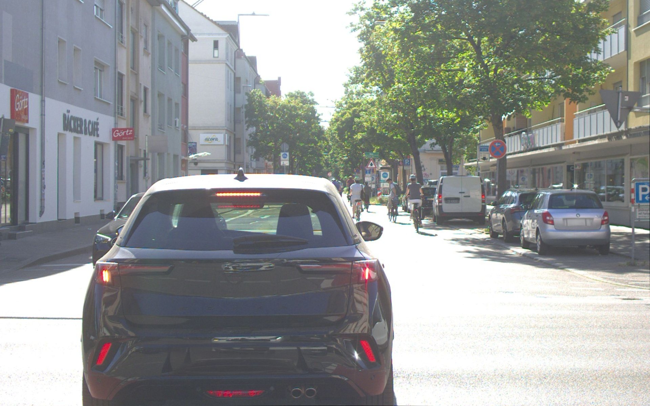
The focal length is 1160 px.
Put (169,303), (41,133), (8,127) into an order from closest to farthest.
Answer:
(169,303) < (8,127) < (41,133)

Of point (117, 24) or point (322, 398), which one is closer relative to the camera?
point (322, 398)

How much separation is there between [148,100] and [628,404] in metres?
43.3

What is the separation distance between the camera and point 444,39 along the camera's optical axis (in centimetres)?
3522

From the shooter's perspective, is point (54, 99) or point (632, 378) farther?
point (54, 99)

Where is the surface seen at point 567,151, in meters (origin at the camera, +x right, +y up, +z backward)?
(10.66, 2.05, -50.59)

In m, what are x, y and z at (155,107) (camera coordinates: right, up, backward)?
(-7.47, 4.04, -51.68)

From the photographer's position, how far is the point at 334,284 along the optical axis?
626 cm

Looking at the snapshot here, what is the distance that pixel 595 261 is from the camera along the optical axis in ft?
80.8

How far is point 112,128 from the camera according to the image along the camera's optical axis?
41.4 metres

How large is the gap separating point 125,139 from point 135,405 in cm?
3823

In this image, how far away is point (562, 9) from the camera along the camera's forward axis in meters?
33.5

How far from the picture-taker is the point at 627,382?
865 cm

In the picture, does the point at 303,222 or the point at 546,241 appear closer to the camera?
the point at 303,222

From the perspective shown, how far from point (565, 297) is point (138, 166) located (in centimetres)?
3330

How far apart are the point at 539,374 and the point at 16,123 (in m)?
20.1

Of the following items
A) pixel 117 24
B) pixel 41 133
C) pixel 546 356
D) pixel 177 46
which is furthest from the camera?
pixel 177 46

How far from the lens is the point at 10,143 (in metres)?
26.8

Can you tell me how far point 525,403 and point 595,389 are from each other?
2.54 feet

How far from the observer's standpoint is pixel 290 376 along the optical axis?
630 cm

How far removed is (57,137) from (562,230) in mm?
14982

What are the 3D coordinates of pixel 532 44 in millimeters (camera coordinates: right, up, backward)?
(6083, 4455, -33731)

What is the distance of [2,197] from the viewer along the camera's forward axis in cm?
2772
